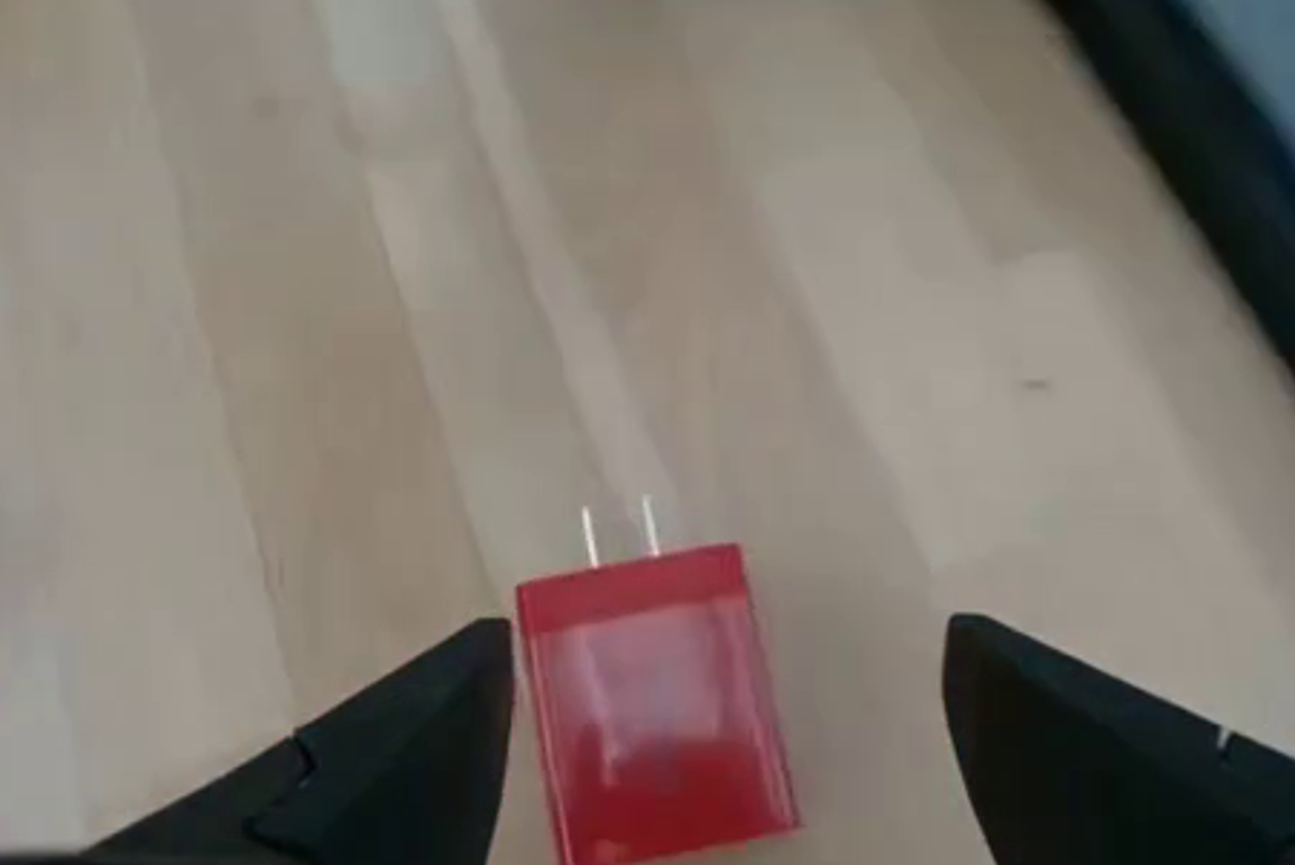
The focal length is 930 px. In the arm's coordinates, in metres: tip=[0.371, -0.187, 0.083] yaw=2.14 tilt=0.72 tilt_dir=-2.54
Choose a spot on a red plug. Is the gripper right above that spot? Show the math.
Red plug: pixel (653, 705)
Spot straight below the gripper: (721, 730)
Offset right in the image ≈ -0.012 m
Offset up in the image ≈ 0.005 m
Image right, in the arm's axes = (cos(yaw), sin(yaw)) = (cos(2.14), sin(2.14)) = (-0.539, 0.842)
Image up, in the arm's axes = (-sin(yaw), cos(yaw)) = (-0.842, -0.539)
Move = offset right × image right + offset up × image up = -0.012 × (-0.539, 0.842) + 0.005 × (-0.842, -0.539) = (0.002, -0.013) m
Goal = tip + move = (0.371, -0.187) + (0.002, -0.013) = (0.373, -0.200) m
Length of the move = √(0.002² + (-0.013)²) = 0.013 m
Lined up (within 0.02 m)? 0.013 < 0.02, so yes
